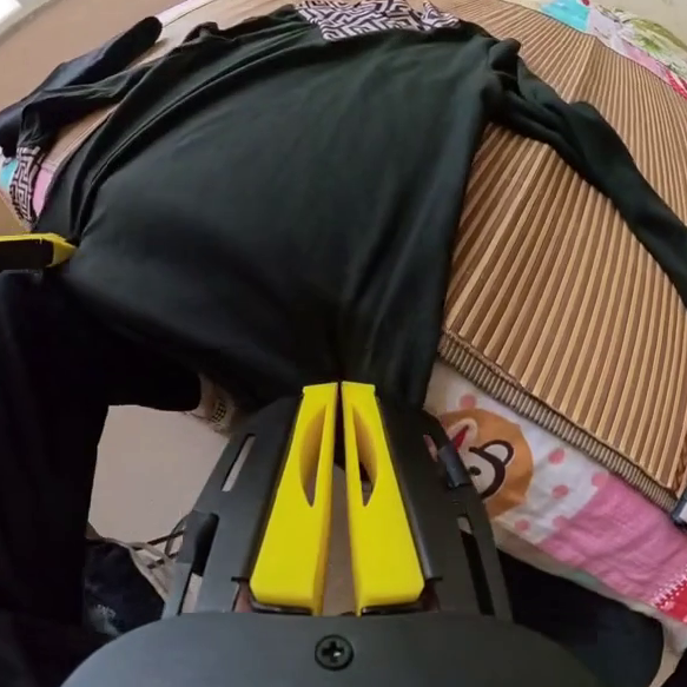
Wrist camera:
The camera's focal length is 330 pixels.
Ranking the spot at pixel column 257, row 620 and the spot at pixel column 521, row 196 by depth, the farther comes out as the spot at pixel column 521, row 196.
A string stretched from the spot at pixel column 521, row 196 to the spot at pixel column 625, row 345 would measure 12.3 centimetres.
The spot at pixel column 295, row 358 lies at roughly 19.3 centimetres from the camera.
